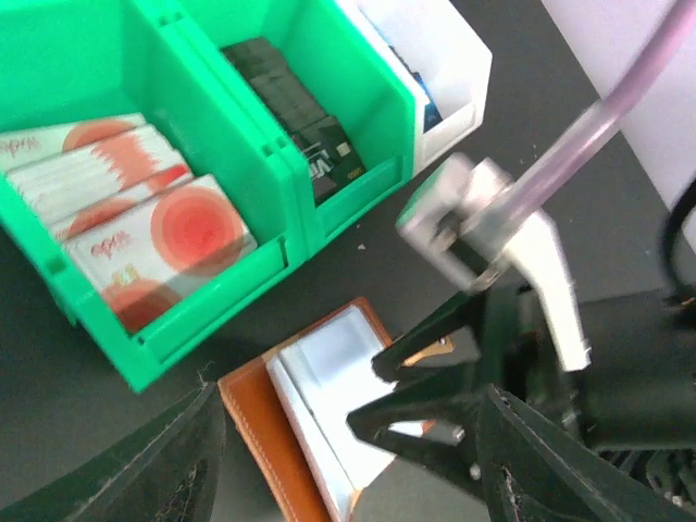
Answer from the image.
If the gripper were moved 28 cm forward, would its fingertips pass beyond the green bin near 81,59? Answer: Yes.
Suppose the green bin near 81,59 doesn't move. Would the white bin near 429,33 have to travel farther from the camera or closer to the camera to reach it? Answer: closer
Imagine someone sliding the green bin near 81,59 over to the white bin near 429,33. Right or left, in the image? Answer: right
